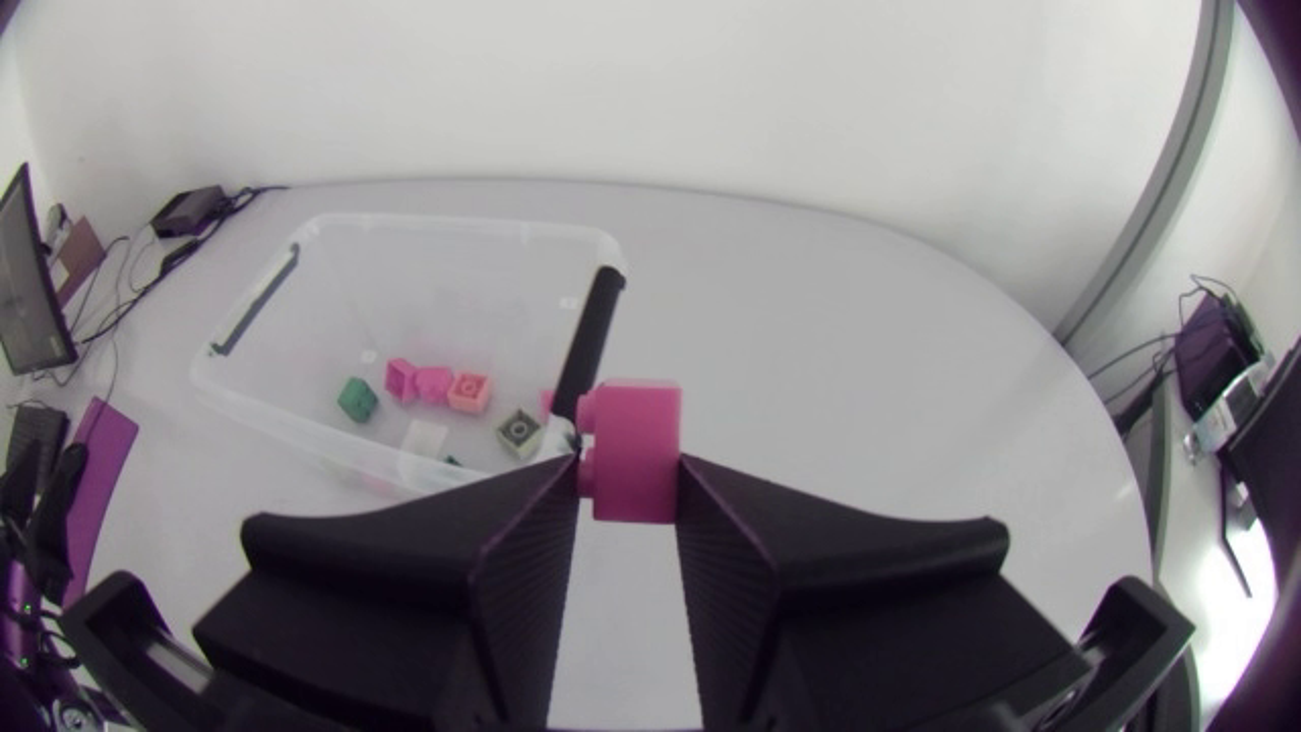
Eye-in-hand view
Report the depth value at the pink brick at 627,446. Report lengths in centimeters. 10.5 cm
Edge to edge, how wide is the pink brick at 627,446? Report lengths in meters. 0.021 m
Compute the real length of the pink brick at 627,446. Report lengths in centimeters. 3.3 cm
